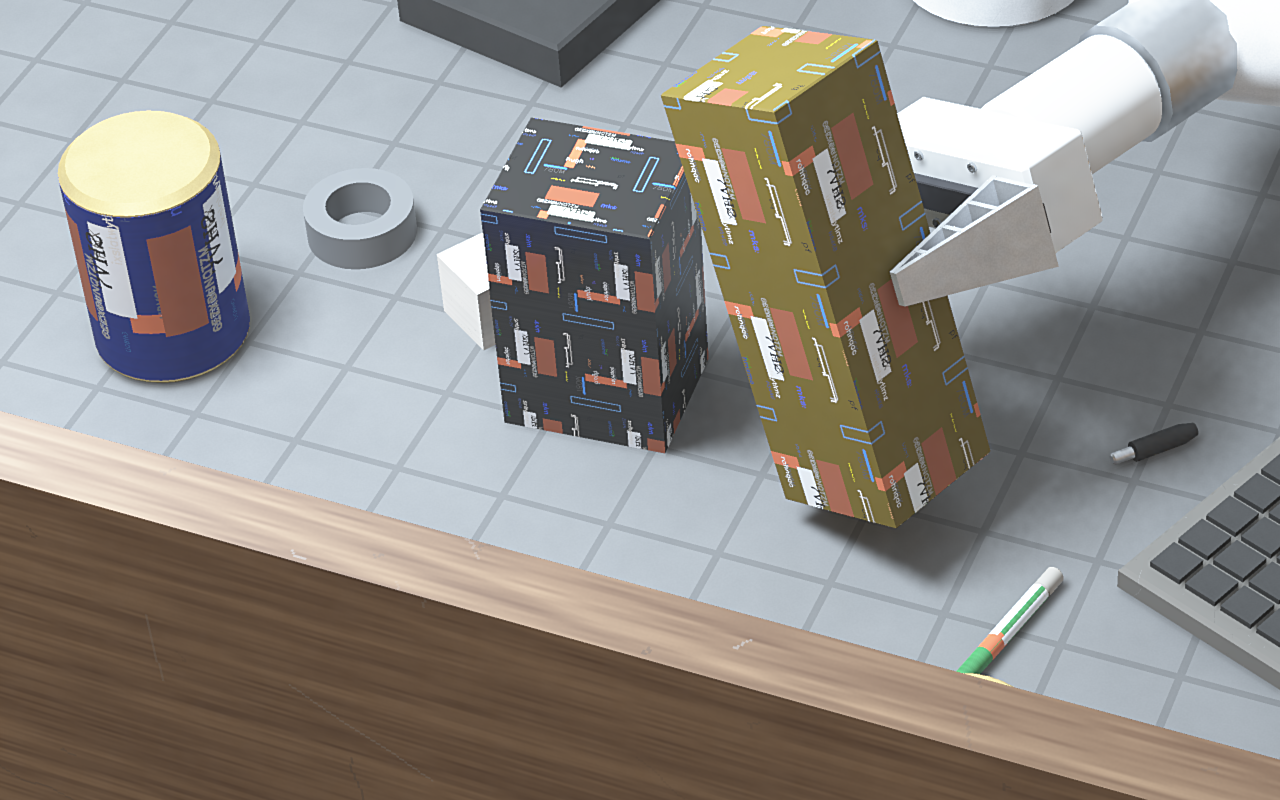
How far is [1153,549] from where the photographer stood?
1470 millimetres

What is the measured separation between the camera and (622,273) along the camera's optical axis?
148.0 centimetres

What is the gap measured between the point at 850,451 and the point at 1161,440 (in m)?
0.162

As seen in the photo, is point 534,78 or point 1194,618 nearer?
point 1194,618

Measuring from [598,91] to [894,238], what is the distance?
0.354 metres

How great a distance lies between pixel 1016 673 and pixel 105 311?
455 mm

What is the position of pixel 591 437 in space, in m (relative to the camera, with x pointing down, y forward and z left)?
(0.017, 1.557, 0.022)

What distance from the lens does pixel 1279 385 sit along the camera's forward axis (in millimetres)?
1560

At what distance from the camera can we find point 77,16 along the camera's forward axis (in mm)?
1816

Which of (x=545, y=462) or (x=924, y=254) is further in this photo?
(x=545, y=462)

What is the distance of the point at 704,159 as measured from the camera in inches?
55.75

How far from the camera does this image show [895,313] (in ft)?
4.706

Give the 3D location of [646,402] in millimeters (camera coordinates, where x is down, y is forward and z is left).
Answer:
(1, 1530, -3)

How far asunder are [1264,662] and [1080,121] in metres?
0.250

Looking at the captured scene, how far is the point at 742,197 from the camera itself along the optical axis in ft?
4.630

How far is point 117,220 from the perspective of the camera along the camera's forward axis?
1530mm

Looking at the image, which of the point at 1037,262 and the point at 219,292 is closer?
the point at 1037,262
